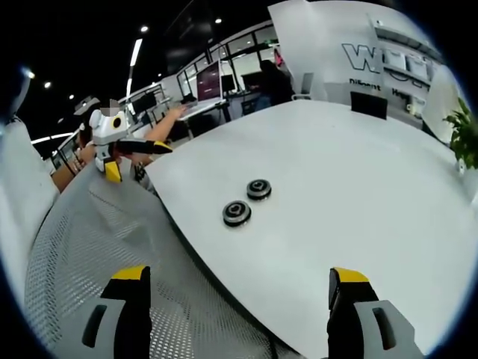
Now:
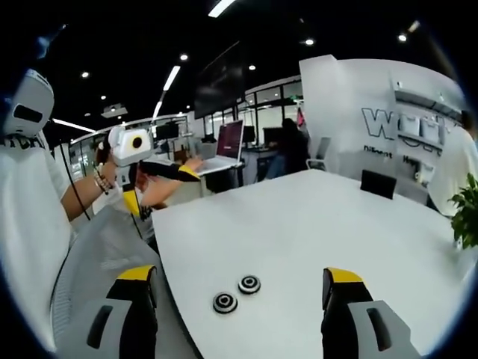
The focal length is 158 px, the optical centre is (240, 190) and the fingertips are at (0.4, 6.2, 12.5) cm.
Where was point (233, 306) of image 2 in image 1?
[247, 214]
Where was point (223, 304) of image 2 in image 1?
[234, 213]
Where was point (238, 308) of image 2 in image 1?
[252, 216]
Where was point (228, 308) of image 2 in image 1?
[240, 217]
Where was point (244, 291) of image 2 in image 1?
[254, 196]
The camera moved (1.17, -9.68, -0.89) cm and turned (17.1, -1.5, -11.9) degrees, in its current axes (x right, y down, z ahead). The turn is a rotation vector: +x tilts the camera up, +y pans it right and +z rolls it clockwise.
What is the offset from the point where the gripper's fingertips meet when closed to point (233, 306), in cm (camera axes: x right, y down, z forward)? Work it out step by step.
Same point in image 1: (247, 214)
Lens distortion: too large to triangulate
Estimated depth ≈ 21.8 cm
Right of the camera ≈ -1.1 cm
Down from the camera ≈ 19.8 cm
From the fingertips = (right, down, depth) - fingertips = (-1.1, 19.8, 21.8) - (0.4, 6.2, 12.5) = (-1.5, 13.6, 9.3) cm
Is that point where the fingertips would close? no
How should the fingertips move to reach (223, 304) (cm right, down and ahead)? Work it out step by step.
Same point in image 1: (234, 213)
Lens distortion: too large to triangulate
Estimated depth ≈ 22.0 cm
Right of the camera ≈ -2.9 cm
Down from the camera ≈ 19.4 cm
From the fingertips = (right, down, depth) - fingertips = (-2.9, 19.4, 22.0) - (0.4, 6.2, 12.5) = (-3.3, 13.2, 9.5) cm
Is that point where the fingertips would close? no
